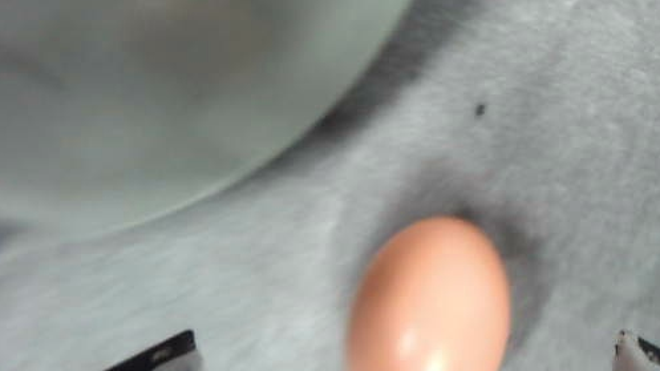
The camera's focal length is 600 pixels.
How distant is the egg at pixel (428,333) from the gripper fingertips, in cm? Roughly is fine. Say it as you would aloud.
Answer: two centimetres
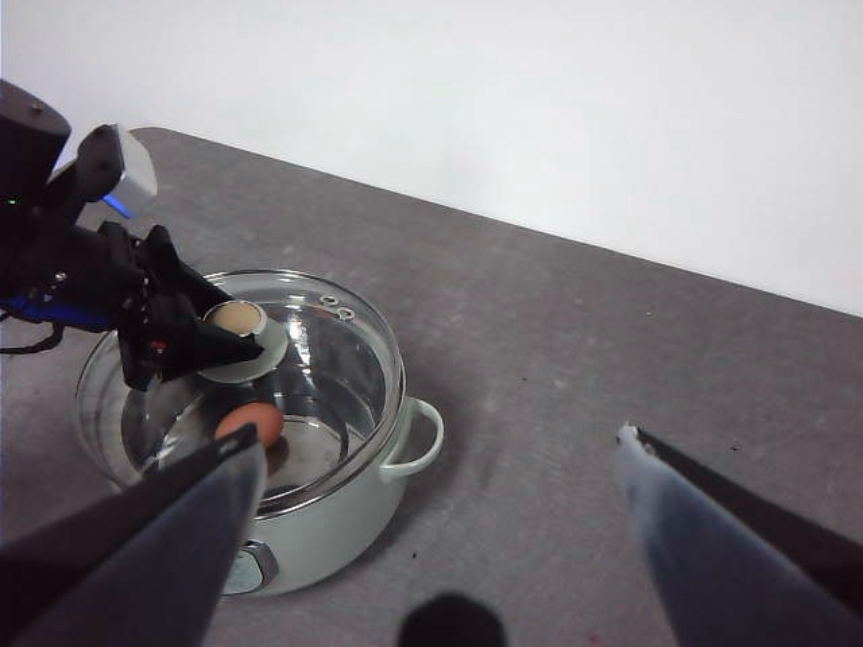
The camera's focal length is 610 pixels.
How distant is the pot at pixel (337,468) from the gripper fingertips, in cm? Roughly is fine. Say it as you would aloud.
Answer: thirty-two centimetres
